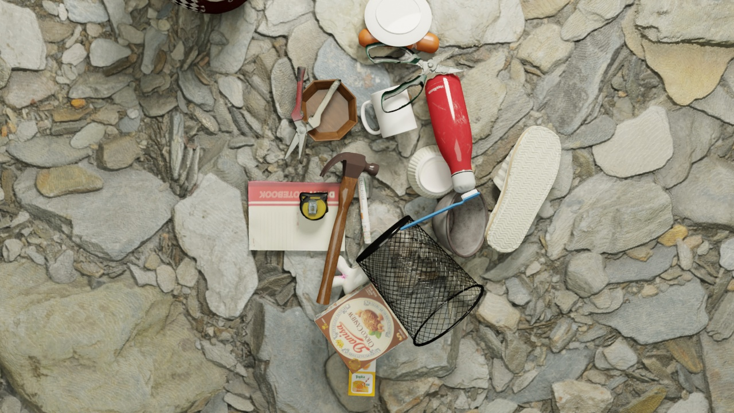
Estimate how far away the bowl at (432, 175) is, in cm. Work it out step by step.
Opposite edges: (430, 145), (430, 198)
True span across the view ≈ 11.1 cm
Apparent span = 198 - 145 = 53 px
Focal length ≈ 530 px
Distance from the camera = focal length · true span / apparent span = 530 · 11.1 / 53 = 111.0 cm
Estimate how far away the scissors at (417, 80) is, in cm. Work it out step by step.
Opposite edges: (366, 53), (452, 53)
True span across the view ≈ 16.7 cm
Apparent span = 452 - 366 = 86 px
Distance from the camera = focal length · true span / apparent span = 530 · 16.7 / 86 = 102.9 cm
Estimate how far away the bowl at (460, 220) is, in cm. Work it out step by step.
Opposite edges: (460, 193), (460, 257)
True span across the view ≈ 13.1 cm
Apparent span = 257 - 193 = 64 px
Distance from the camera = focal length · true span / apparent span = 530 · 13.1 / 64 = 108.5 cm
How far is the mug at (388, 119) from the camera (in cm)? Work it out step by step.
Opposite edges: (361, 120), (411, 106)
True span across the view ≈ 10.7 cm
Apparent span = √((411 - 361)² + (120 - 106)²) = 52 px
Distance from the camera = focal length · true span / apparent span = 530 · 10.7 / 52 = 109.1 cm
